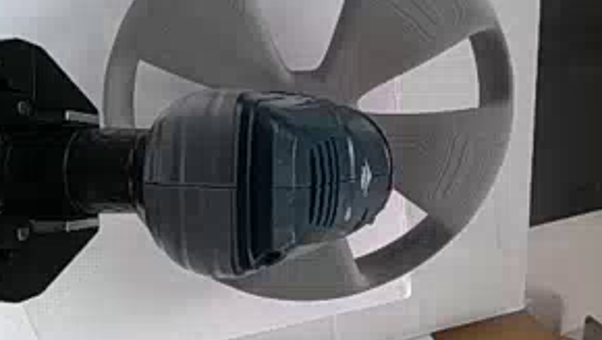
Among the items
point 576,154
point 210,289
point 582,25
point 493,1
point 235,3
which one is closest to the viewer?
point 235,3

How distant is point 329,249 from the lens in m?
0.346

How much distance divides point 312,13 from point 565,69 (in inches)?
40.47

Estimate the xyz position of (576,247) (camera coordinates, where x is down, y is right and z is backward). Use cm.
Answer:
(24.3, 85.4, -143.6)

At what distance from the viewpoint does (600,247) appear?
1.459 meters

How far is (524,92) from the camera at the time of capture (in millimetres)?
1125

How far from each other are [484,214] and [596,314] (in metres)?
0.729

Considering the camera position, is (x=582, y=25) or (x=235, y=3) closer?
(x=235, y=3)

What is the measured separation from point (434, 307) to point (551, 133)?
570 mm

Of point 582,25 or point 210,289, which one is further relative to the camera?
point 582,25

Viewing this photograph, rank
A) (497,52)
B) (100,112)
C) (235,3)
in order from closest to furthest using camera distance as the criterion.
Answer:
(235,3)
(497,52)
(100,112)

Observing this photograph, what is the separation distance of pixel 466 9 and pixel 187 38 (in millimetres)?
176

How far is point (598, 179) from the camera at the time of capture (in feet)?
4.370

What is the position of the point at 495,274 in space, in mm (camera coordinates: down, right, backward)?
(297, 547, -1296)

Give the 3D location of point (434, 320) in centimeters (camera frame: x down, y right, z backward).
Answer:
(43.0, 38.0, -130.1)

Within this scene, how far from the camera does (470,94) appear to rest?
3.552ft

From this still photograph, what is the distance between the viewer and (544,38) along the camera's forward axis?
1.121 metres

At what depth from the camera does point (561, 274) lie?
1.467m

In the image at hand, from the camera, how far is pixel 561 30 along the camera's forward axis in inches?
44.31

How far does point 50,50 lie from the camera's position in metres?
0.358

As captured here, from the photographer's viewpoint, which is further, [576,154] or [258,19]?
[576,154]

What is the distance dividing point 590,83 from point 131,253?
1.241m

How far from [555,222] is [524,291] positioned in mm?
227
